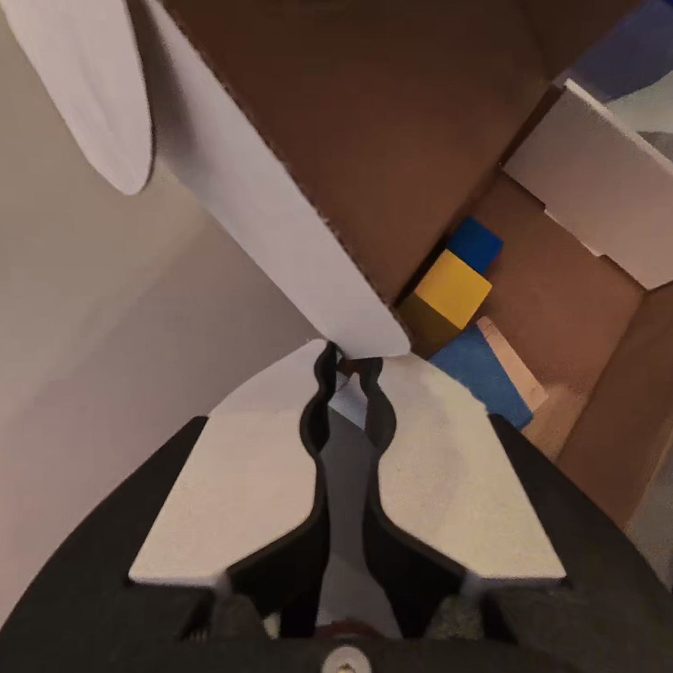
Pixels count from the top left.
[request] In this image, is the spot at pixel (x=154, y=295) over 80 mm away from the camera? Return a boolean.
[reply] true
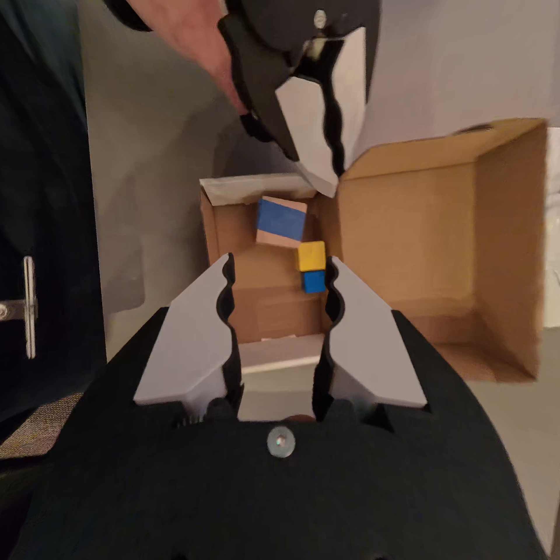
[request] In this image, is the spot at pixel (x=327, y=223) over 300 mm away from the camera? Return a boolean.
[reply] false
